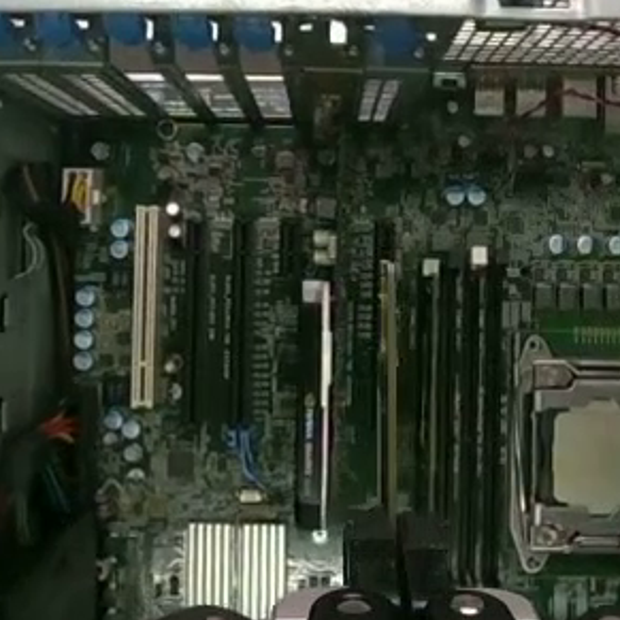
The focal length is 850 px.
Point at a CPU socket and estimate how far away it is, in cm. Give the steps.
Location: (595, 425)
Opposite edges: (599, 361), (599, 552)
Size in the image = 552 - 361 = 191 px
Physical size ≈ 8.3 cm
Depth = focal length · physical size / size in the image = 850 · 8.3 / 191 = 36.9 cm
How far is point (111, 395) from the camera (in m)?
0.363
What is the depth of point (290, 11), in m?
0.224
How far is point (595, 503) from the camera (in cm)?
36.2
